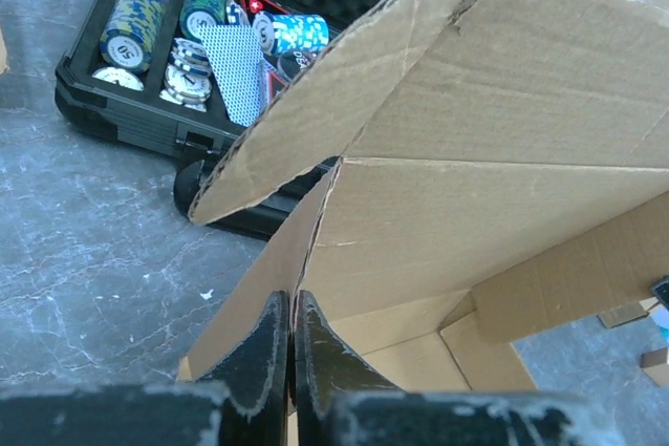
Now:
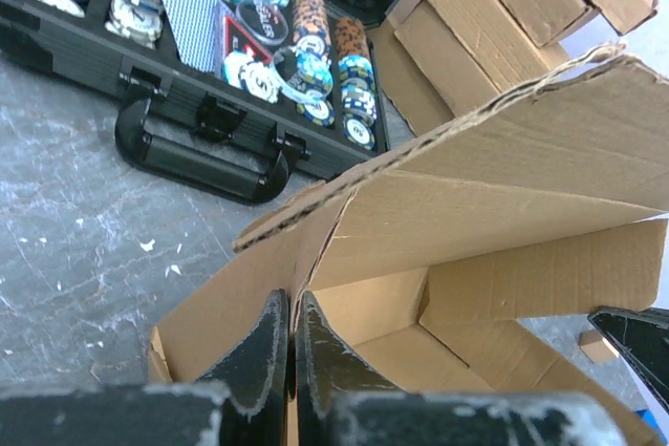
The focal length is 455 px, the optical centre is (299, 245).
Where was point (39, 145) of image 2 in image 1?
[108, 207]
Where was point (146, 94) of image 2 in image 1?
[200, 156]
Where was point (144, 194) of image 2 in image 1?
[201, 245]
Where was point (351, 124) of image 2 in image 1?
hidden
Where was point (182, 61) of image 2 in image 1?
[231, 120]
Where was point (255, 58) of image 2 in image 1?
hidden
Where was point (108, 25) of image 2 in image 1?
[164, 93]
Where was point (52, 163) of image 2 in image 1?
[120, 223]
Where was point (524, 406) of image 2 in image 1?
on the gripper
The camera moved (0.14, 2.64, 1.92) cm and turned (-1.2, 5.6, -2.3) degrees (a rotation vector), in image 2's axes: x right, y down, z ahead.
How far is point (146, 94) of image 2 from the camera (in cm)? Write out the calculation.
Same point in image 1: (200, 156)
Lens distortion: small
Corrected for the turn = (200, 156) rotated by (1.2, -5.6, 2.3) degrees = (156, 139)
Parallax in y = 139 − 94 = 45 px
Pixels from centre = 139 − 245 = -106 px
Depth = (focal length × move down − pixels from centre × move ahead) ÷ parallax = (455 × 2.64 − (-106) × 1.92) ÷ 45 = (1201.2 − (-203.52)) ÷ 45 = 1404.72 ÷ 45 = 31.2 cm
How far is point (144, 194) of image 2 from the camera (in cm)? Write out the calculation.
Same point in image 1: (201, 245)
Lens distortion: small
Corrected for the turn = (201, 245) rotated by (1.2, -5.6, 2.3) degrees = (154, 230)
Parallax in y = 230 − 194 = 36 px
Pixels from centre = 230 − 245 = -15 px
Depth = (focal length × move down − pixels from centre × move ahead) ÷ parallax = (455 × 2.64 − (-15) × 1.92) ÷ 36 = (1201.2 − (-28.8)) ÷ 36 = 1230 ÷ 36 = 34.2 cm
